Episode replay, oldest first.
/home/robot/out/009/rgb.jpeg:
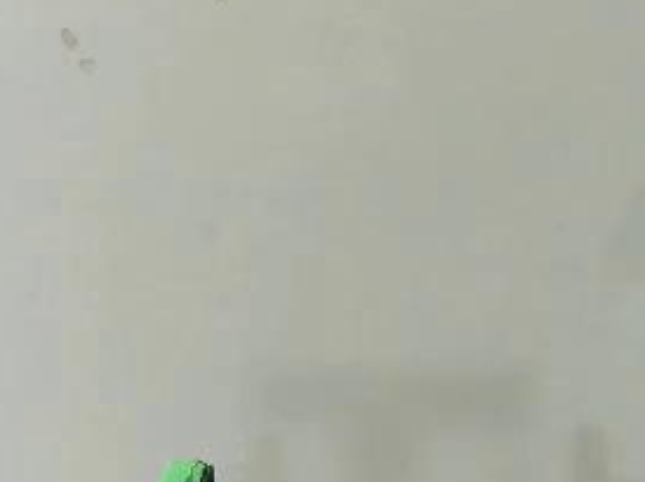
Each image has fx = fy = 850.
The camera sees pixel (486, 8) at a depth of 254 mm.
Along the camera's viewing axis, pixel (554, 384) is 236 mm out.
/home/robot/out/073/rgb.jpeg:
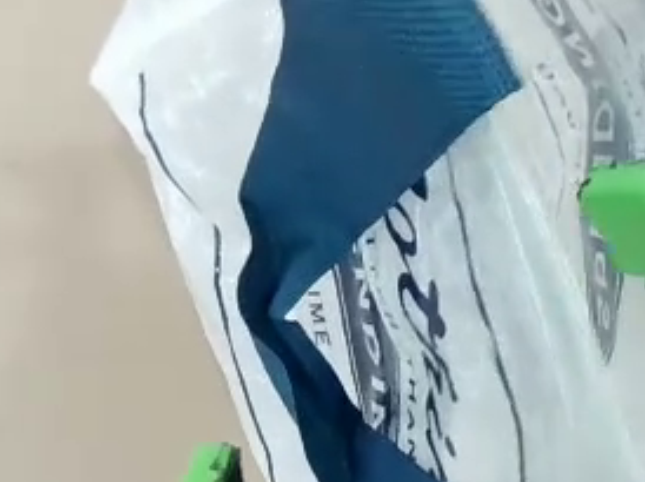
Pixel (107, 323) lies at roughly 379 mm from the camera.
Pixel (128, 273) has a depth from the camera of 380 mm.
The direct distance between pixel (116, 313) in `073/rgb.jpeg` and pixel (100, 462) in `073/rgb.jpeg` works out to 69 mm.
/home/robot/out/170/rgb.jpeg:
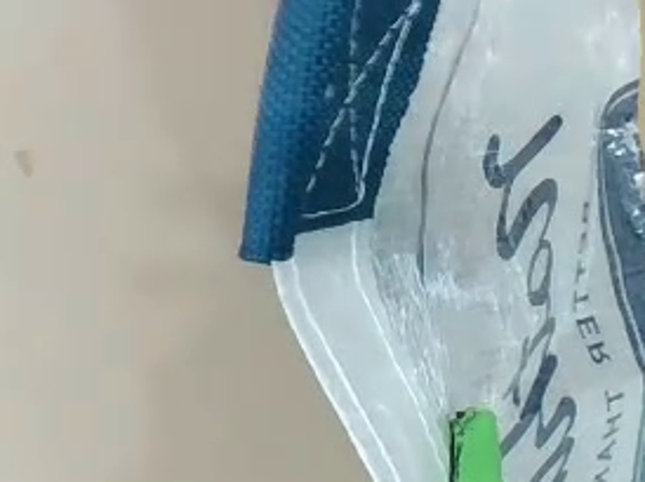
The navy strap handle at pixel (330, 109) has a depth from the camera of 106 mm.
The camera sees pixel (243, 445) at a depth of 378 mm.
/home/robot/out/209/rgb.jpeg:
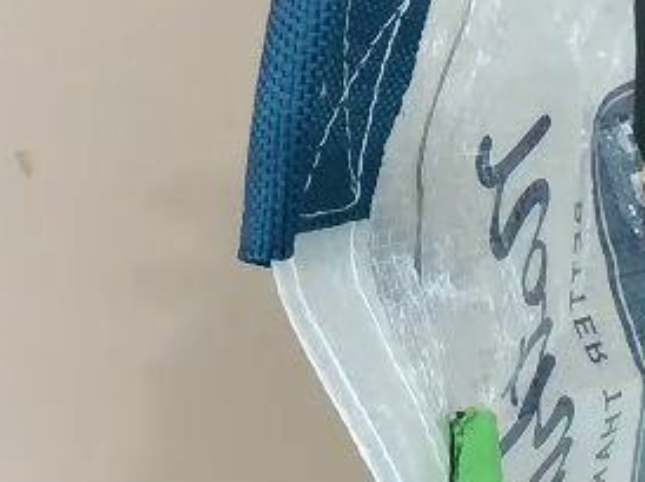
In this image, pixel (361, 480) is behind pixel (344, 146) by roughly 262 mm.
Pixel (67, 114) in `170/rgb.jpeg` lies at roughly 381 mm from the camera.
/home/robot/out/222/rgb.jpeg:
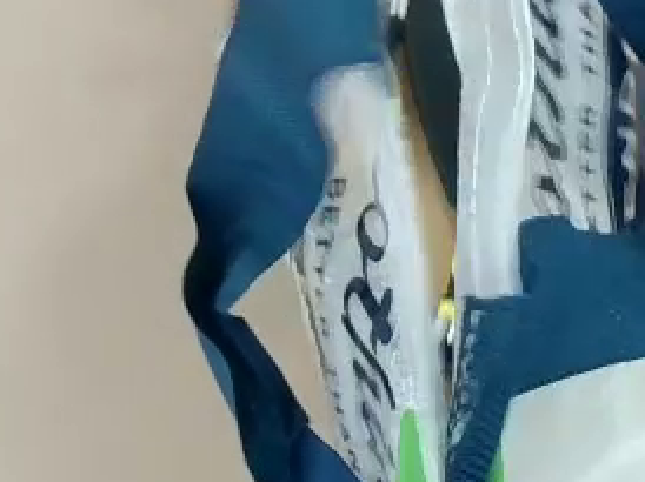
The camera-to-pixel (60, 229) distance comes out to 415 mm.
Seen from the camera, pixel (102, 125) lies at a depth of 403 mm.
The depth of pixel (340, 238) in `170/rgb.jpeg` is 117 mm.
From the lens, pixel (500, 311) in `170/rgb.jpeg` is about 164 mm away.
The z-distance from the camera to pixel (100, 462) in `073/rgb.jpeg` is 380 mm.
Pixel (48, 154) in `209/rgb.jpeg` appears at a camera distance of 382 mm.
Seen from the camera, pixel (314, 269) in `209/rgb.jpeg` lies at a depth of 113 mm.
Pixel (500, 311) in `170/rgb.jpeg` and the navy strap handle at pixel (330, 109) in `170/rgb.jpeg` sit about 74 mm from each other.
